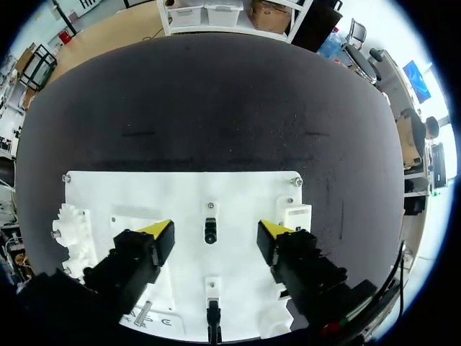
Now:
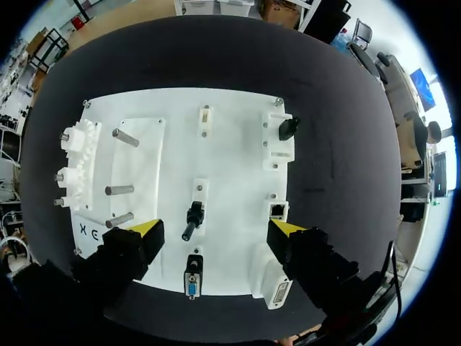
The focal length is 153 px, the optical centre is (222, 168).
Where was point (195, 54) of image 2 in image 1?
[184, 105]
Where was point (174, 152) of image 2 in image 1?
[181, 256]
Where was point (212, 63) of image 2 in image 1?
[209, 121]
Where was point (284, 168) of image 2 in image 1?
hidden
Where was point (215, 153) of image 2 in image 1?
[226, 254]
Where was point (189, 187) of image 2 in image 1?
[203, 284]
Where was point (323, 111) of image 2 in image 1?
[340, 169]
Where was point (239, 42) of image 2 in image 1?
[242, 78]
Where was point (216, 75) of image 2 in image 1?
[216, 143]
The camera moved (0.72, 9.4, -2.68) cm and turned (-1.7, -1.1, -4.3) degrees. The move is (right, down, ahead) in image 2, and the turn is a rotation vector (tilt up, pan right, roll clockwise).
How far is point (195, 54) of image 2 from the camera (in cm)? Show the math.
In image 1: (184, 105)
Lens distortion: too large to triangulate
Depth ≈ 17.7 cm
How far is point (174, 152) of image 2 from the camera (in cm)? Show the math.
In image 1: (181, 256)
Lens distortion: too large to triangulate
Depth ≈ 15.5 cm
